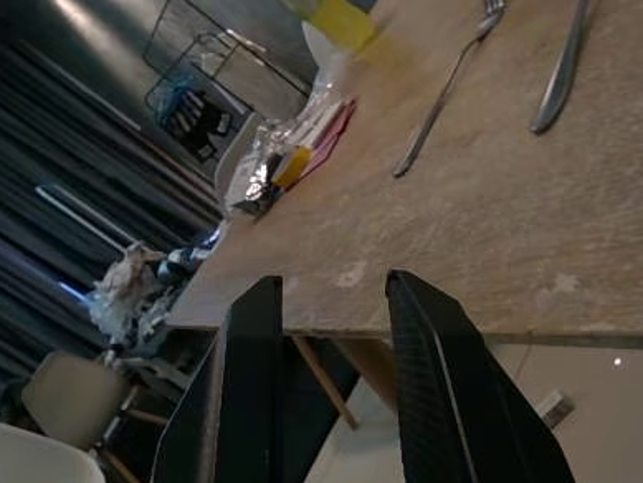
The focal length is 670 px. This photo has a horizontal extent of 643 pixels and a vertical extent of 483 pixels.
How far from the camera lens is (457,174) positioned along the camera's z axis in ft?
1.263

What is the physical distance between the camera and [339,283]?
438 millimetres

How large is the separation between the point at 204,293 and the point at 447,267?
1.785 feet

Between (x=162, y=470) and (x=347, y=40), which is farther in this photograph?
(x=347, y=40)

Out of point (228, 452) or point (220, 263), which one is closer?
point (228, 452)

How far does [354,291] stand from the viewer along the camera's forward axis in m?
0.406

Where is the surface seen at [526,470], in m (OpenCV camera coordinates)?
(0.021, 0.023, 0.070)

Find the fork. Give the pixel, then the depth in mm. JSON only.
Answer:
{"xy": [490, 19], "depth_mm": 514}

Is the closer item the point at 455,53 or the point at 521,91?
the point at 521,91

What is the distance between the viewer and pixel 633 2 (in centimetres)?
32.6

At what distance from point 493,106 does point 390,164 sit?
0.401 ft

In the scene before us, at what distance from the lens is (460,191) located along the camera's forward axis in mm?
365

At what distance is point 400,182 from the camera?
0.461 meters

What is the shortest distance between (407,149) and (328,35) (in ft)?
1.570

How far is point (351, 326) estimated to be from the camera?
1.234 feet

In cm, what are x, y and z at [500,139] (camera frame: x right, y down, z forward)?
(9.5, -5.4, 36.1)

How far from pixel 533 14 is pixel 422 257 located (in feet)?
0.646

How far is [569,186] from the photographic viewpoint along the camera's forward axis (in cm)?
27.4
